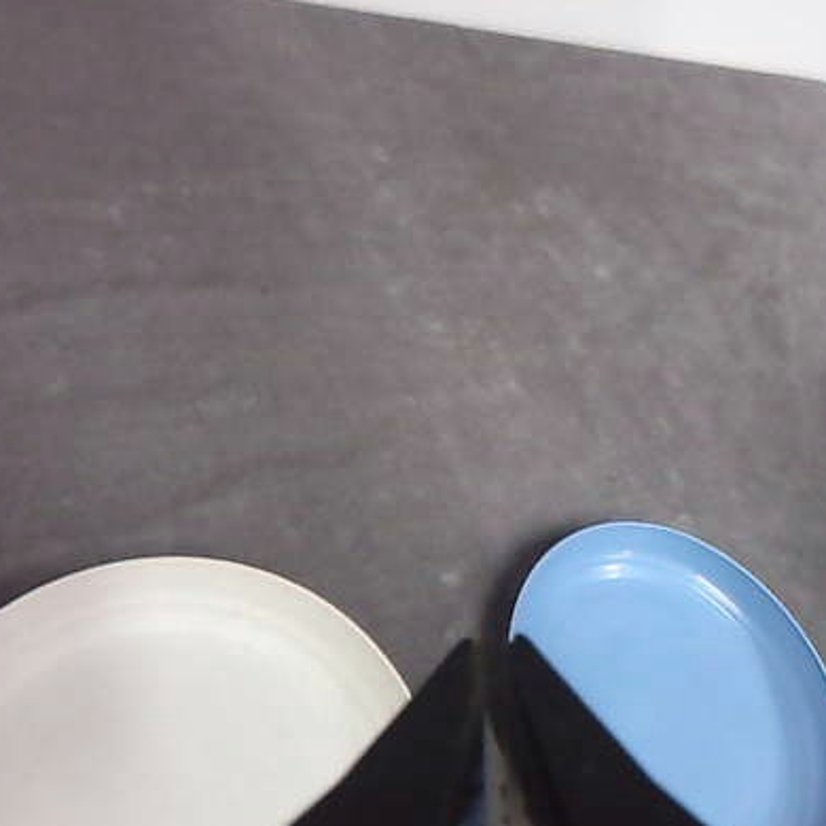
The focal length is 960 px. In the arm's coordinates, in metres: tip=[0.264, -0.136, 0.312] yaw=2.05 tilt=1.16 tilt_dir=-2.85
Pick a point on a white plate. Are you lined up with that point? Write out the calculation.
White plate: pixel (121, 742)
Where the gripper would land if lowered straight down: below the image
Offset right in the image: about -0.041 m
Offset up in the image: about 0.110 m
Image right, in the arm's axes = (cos(yaw), sin(yaw)) = (cos(2.05), sin(2.05)) = (-0.461, 0.887)
Image up, in the arm's axes = (-sin(yaw), cos(yaw)) = (-0.887, -0.461)
Move = offset right * image right + offset up * image up = -0.041 * (-0.461, 0.887) + 0.110 * (-0.887, -0.461) = (-0.079, -0.087) m
Target = tip + move = (0.264, -0.136) + (-0.079, -0.087) = (0.185, -0.223) m
Length of the move = sqrt((-0.079)^2 + (-0.087)^2) = 0.118 m
Lined up (within 0.02 m)? 0.118 >= 0.02, so no
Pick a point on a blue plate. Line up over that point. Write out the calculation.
Blue plate: pixel (693, 697)
Where the gripper would land if lowered straight down: below the image
Offset right in the image: about 0.230 m
Offset up in the image: about 0.186 m
Image right, in the arm's axes = (cos(yaw), sin(yaw)) = (cos(2.05), sin(2.05)) = (-0.461, 0.887)
Image up, in the arm's axes = (-sin(yaw), cos(yaw)) = (-0.887, -0.461)
Move = offset right * image right + offset up * image up = 0.230 * (-0.461, 0.887) + 0.186 * (-0.887, -0.461) = (-0.271, 0.118) m
Target = tip + move = (0.264, -0.136) + (-0.271, 0.118) = (-0.007, -0.018) m
Length of the move = sqrt((-0.271)^2 + 0.118^2) = 0.296 m
Lined up before the move (within 0.02 m)? 0.296 >= 0.02, so no
